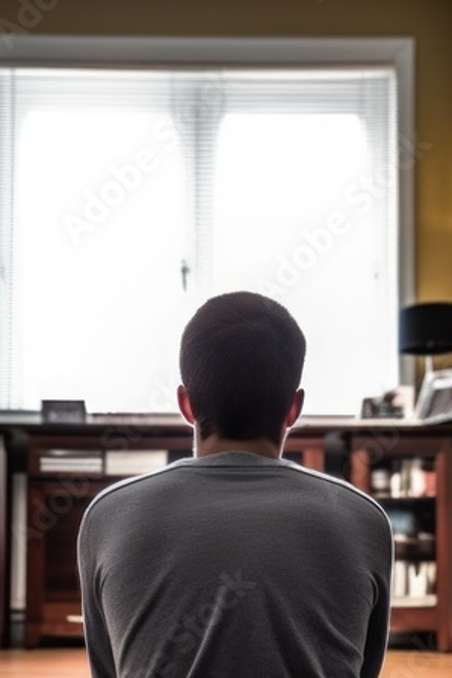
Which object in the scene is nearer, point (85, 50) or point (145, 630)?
point (145, 630)

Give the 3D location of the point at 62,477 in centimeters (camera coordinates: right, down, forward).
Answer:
(-67, 57, 480)

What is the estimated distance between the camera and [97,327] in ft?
17.8

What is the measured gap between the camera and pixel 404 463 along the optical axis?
4.81 m

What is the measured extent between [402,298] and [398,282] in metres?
0.08

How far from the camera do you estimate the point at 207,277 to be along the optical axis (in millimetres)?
5466

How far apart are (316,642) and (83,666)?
119 inches

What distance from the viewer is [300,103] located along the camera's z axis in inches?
220

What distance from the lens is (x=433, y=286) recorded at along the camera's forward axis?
17.6ft

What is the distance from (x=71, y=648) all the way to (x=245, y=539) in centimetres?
376

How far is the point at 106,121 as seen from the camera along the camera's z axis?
5579mm

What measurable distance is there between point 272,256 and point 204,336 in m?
4.24

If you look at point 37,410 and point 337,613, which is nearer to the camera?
point 337,613

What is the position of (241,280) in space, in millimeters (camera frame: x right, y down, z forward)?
(70, -265, 5484)

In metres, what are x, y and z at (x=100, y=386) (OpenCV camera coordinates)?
(-0.57, 0.22, 5.37)

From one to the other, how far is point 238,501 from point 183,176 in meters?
4.46

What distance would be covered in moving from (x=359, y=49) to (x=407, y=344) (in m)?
1.48

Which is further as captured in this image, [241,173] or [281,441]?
[241,173]

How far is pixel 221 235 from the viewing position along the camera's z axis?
550 centimetres

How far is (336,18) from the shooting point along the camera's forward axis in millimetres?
5566

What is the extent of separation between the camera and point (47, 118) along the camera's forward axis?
18.2ft
